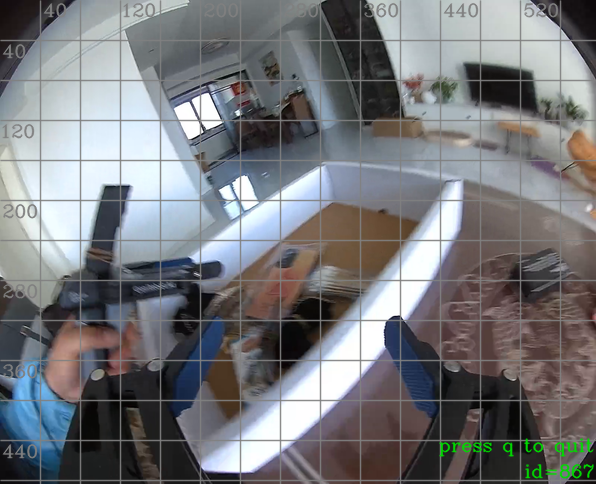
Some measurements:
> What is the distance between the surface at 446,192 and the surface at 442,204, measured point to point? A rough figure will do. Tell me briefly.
Somewhere around 4 cm.
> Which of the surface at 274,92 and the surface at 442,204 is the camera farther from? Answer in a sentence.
That would be the surface at 274,92.
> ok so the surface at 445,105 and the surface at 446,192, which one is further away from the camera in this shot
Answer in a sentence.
The surface at 445,105 sits farther back.
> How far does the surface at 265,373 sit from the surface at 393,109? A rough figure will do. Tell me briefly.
Approximately 333 cm.
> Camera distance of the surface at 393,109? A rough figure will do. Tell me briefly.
About 246 cm.
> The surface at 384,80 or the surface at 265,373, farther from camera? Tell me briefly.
Probably the surface at 384,80.
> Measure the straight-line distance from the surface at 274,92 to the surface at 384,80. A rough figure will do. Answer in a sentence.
It comes to 267 cm.
